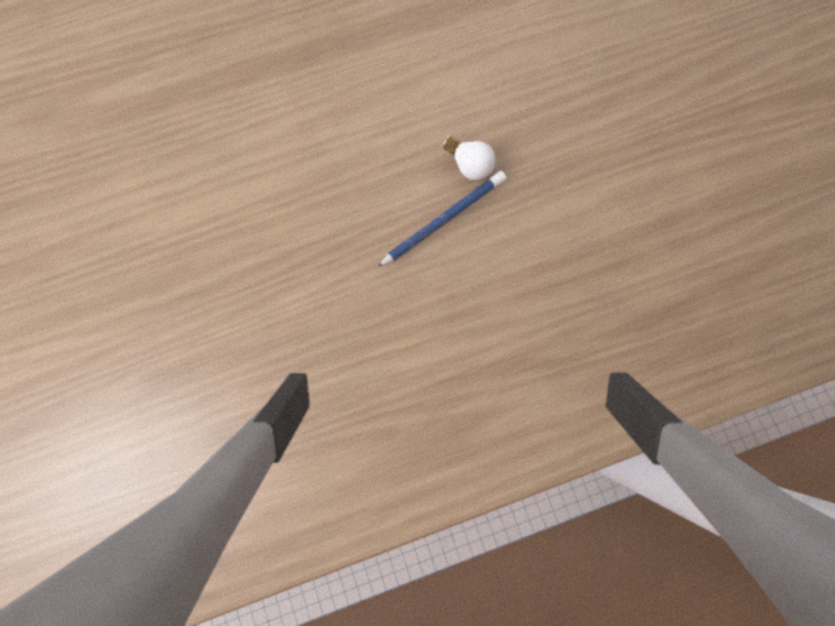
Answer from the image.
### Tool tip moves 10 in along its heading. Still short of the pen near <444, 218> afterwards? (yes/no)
No

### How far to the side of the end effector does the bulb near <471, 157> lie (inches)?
0.8 in right

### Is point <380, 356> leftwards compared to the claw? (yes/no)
Yes

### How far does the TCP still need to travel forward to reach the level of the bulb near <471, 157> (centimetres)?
18.1 cm

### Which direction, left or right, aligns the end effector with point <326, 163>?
Left

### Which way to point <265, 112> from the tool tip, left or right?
Left

